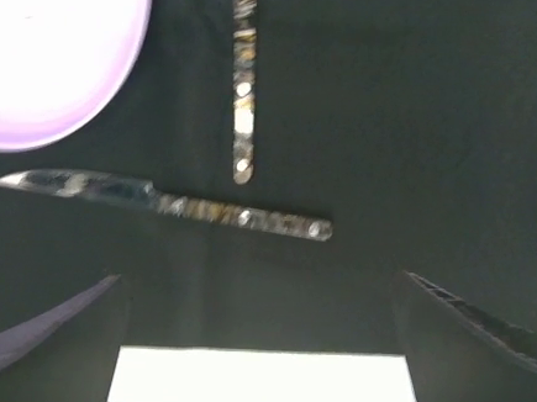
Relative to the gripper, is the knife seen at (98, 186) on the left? yes
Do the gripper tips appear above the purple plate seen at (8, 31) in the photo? No.
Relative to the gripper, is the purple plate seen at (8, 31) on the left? yes
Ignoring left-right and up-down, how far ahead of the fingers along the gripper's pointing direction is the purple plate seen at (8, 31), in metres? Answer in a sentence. The approach-axis offset between the TCP and the purple plate seen at (8, 31) is 0.215 metres.
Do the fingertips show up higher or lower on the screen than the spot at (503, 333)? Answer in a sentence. In the image, the fingertips appear higher than the spot at (503, 333).
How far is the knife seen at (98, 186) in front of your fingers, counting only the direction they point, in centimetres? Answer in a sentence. For the fingertips to be even with the knife seen at (98, 186), the arm must advance 15.0 centimetres.
